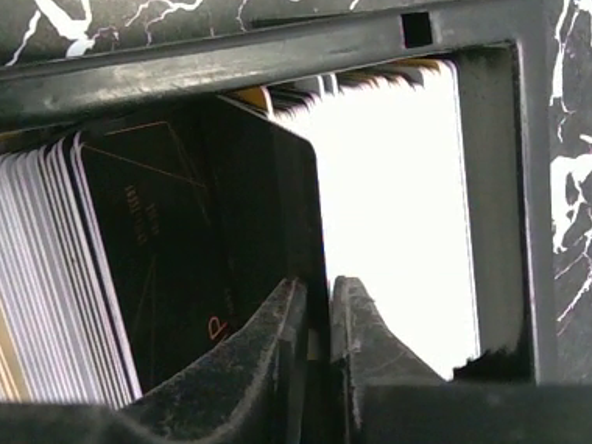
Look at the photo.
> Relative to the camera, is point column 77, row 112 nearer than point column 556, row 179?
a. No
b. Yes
b. Yes
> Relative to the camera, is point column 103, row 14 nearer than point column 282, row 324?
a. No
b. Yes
a. No
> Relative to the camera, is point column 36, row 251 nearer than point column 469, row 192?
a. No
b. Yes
b. Yes
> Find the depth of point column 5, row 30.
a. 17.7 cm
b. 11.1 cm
a. 17.7 cm
